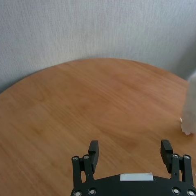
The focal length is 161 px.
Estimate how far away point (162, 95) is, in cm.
43.9
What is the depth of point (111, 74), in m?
0.49
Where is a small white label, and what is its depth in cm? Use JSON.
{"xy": [135, 177], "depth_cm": 11.3}
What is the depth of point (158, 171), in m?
0.29
